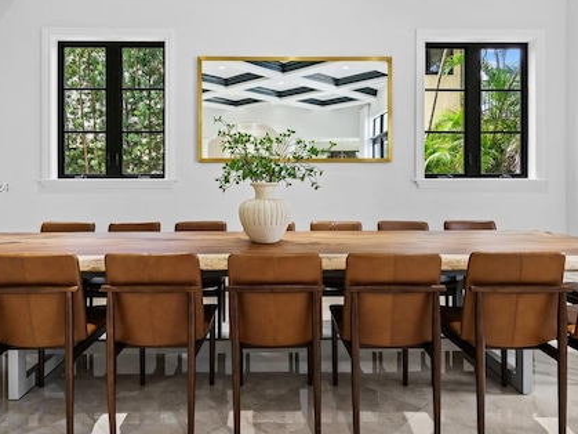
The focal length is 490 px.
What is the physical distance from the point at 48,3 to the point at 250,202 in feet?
10.8

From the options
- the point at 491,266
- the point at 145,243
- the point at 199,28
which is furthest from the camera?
the point at 199,28

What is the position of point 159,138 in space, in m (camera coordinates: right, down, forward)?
(-1.27, -0.76, 4.66)

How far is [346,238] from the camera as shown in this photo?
290cm

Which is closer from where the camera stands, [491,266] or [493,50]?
[491,266]

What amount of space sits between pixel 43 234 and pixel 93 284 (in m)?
0.68

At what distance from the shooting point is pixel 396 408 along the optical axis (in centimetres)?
244

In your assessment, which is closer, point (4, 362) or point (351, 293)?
point (351, 293)

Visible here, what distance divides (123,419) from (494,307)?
68.2 inches

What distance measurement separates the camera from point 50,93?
444 centimetres

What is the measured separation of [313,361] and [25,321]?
1.22 metres

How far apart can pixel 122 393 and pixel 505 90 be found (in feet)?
14.2

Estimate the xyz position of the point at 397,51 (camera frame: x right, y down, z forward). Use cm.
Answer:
(103, -157, 458)

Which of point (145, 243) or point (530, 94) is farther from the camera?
point (530, 94)

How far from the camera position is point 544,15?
15.0 ft

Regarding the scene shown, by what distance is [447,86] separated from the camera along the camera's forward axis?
4.76 m

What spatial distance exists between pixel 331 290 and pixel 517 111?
3.02 m

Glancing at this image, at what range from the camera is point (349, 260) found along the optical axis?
6.67 feet

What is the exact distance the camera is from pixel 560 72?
4.63 meters

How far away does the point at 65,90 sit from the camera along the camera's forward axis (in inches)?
181

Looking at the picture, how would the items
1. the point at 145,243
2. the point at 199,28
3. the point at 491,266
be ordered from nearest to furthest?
the point at 491,266 < the point at 145,243 < the point at 199,28

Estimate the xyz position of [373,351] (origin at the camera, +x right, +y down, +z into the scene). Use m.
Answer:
(0.55, 0.88, 3.27)

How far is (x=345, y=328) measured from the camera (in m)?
2.14
